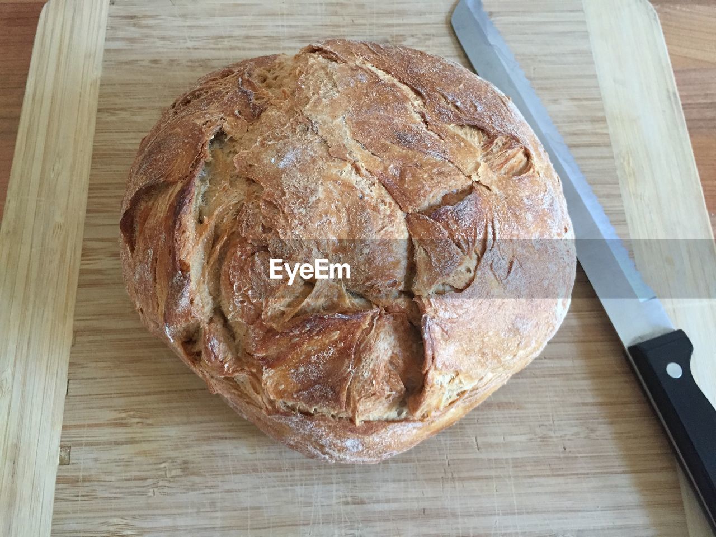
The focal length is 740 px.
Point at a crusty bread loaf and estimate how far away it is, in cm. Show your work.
Position in the image: (367, 211)
Edge pixels: (127, 197), (568, 290)
Apparent size = sqrt((568 - 127)^2 + (290 - 197)^2) = 451 px
Physical size: about 22.5 cm
Distance from the camera = focal length * physical size / apparent size = 740 * 22.5 / 451 = 36.9 cm
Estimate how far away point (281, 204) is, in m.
0.359
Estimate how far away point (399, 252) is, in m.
0.362
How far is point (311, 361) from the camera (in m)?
0.355
